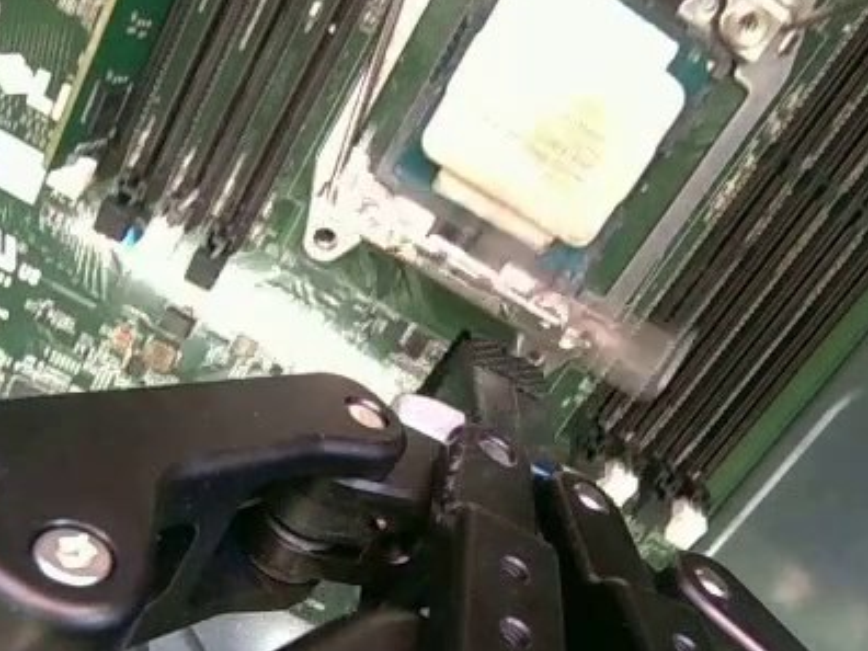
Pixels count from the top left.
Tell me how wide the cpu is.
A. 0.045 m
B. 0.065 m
A

